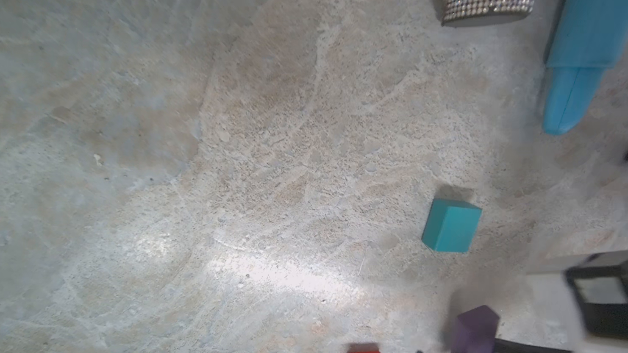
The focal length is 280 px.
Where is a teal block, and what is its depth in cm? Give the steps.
Position in the image: (454, 216)
Edges: (443, 251), (458, 201)
Size in pixels = sqrt((458 - 443)**2 + (251 - 201)**2) = 52 px
True size ~ 3.3 cm
Distance = focal length * true size / size in pixels = 280 * 3.3 / 52 = 17.8 cm
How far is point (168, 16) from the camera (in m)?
0.12
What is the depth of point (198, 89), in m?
0.13
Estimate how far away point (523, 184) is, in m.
0.21
